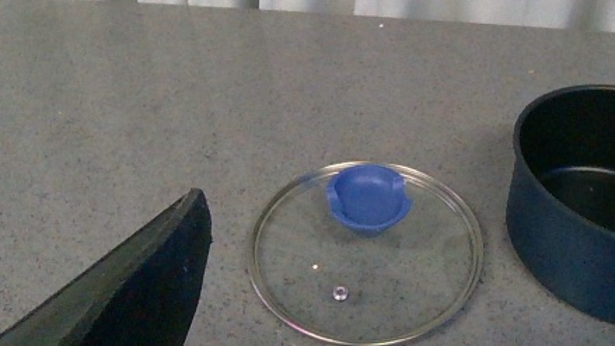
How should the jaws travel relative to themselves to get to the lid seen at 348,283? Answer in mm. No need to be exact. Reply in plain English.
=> To get to the lid seen at 348,283: 28mm to the left, 231mm down and 188mm forward.
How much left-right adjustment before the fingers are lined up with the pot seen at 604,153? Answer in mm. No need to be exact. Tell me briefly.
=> About 183mm to the right, I think.
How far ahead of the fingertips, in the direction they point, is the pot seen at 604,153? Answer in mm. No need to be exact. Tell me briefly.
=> 304mm forward.
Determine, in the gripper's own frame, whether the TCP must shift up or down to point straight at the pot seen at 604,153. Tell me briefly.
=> You'd move down.
